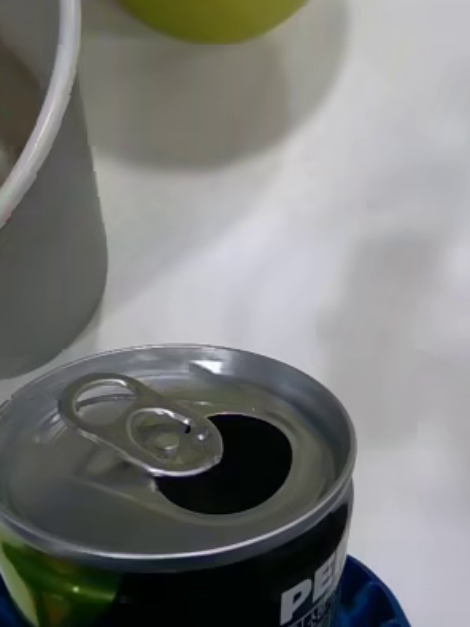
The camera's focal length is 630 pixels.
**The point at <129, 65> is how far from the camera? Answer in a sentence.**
The camera is separated from the point at <129, 65> by 42.7 cm.

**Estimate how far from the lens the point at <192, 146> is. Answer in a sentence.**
The distance from the camera to the point at <192, 146> is 41.7 cm.

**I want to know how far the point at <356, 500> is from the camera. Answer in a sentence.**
The point at <356, 500> is at a depth of 37.2 cm.

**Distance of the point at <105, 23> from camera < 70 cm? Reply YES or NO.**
YES.

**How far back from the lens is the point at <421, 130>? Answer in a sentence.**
From the viewpoint of this photo, the point at <421, 130> is 42.8 cm away.

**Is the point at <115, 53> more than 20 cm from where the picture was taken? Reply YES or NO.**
YES.

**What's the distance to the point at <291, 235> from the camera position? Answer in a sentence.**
From the viewpoint of this photo, the point at <291, 235> is 40.7 cm away.

